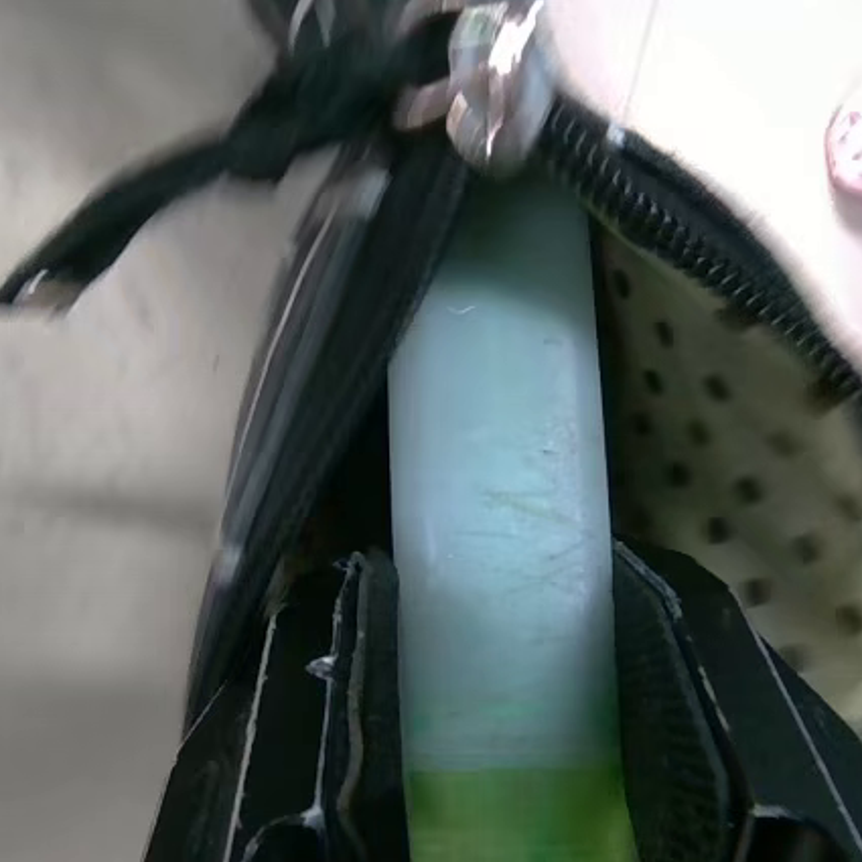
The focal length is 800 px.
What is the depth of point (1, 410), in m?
0.155
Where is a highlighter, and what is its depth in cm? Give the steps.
Position in the image: (495, 485)
Edge pixels: (399, 588), (612, 576)
Span in pixels = √((612 − 399)² + (588 − 576)²) = 213 px
Real span ≈ 2.3 cm
Distance from the camera = focal length × real span ÷ span in pixels = 800 × 2.3 ÷ 213 = 8.6 cm
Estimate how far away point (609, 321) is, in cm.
9.8
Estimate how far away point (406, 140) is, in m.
0.078
